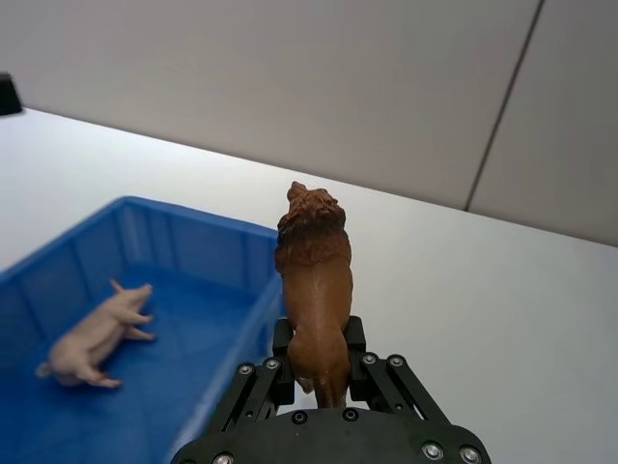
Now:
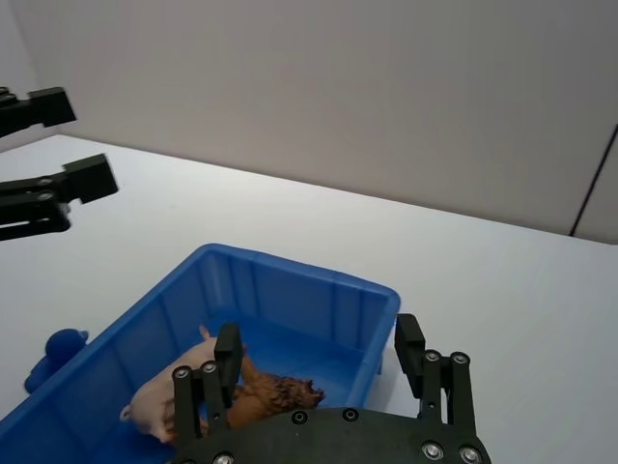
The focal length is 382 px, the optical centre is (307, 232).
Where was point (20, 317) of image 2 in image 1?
out of view
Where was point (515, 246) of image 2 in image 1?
[416, 215]
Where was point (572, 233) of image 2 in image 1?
[467, 208]
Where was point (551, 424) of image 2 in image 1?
[427, 352]
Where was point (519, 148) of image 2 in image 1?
[422, 128]
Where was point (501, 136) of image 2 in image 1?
[407, 117]
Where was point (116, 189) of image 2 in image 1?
[20, 110]
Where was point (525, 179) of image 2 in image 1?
[427, 157]
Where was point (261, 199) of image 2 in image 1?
[186, 169]
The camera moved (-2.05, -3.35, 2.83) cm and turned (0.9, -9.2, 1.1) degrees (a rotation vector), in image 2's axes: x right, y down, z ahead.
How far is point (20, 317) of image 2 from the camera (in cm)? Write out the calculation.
In image 1: out of view, so can't triangulate
Depth by eye ~ 37.5 cm
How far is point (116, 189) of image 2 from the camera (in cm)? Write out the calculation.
In image 1: (20, 110)
Lens distortion: small
Without the rotation = (20, 110) rotated by (-0.9, 9.2, -1.1) degrees = (105, 132)
Parallax in y = 132 - 189 = -57 px
Pixels from centre = 132 - 232 = -100 px
Depth = (focal length * move down - pixels from centre * move ahead) / parallax = (382 * (-3.35) - (-100) * 2.83) / (-57) = (-1279.7 - (-283)) / (-57) = -996.7 / (-57) = 17.5 cm
